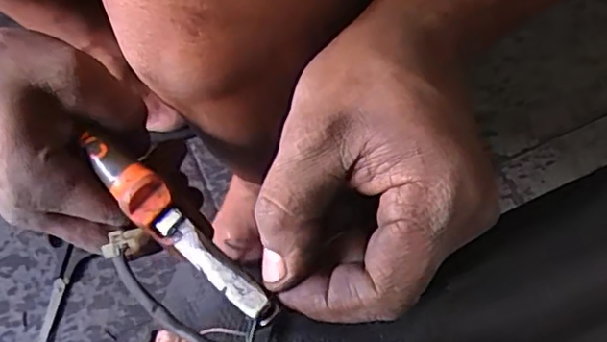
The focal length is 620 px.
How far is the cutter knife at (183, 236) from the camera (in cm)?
24.8
